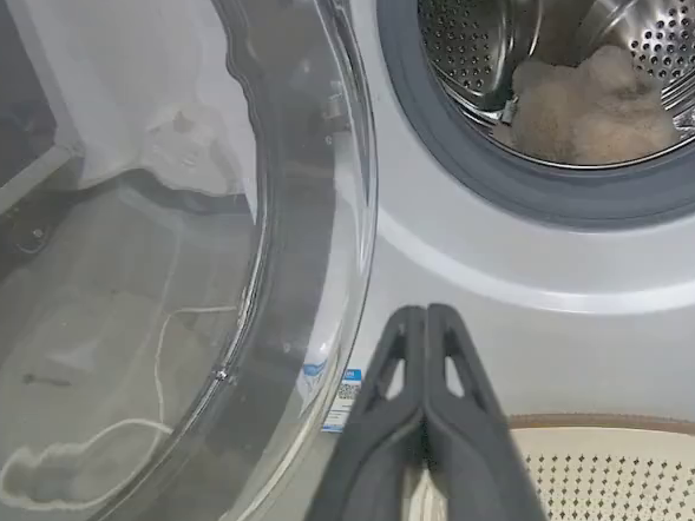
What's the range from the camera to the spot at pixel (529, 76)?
approx. 28.9 in
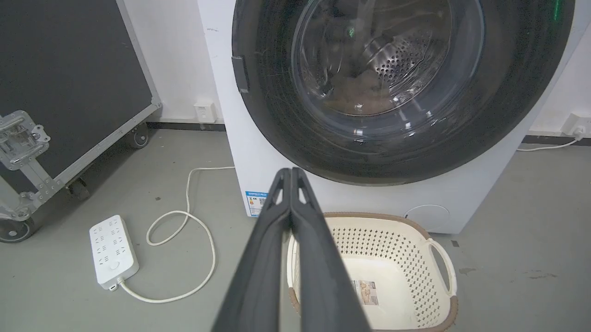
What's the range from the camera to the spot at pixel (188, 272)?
approx. 23.6 in
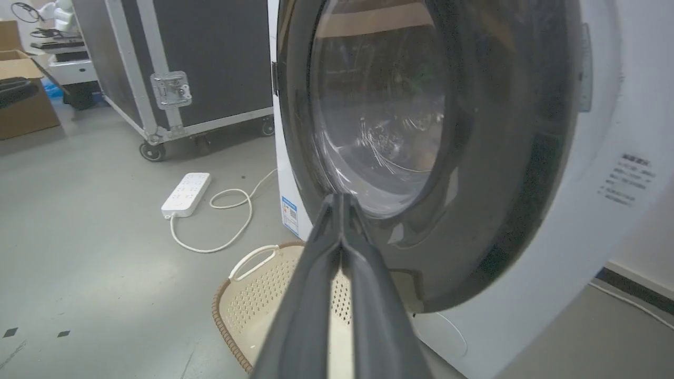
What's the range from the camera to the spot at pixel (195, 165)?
approx. 44.9 in
